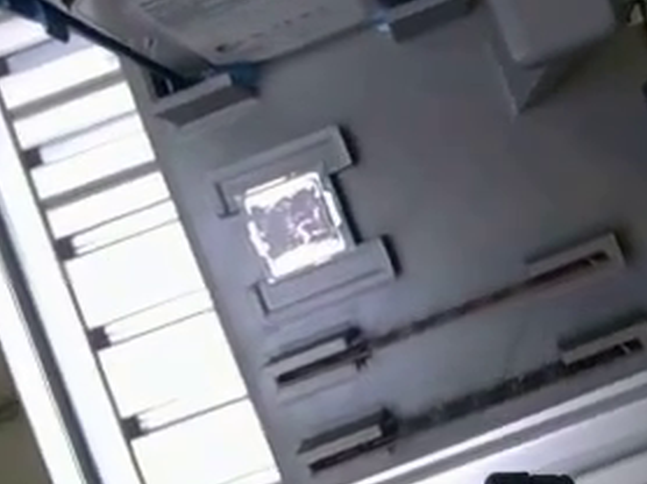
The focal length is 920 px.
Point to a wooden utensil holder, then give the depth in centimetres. Not in the image
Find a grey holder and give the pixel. column 466, row 119
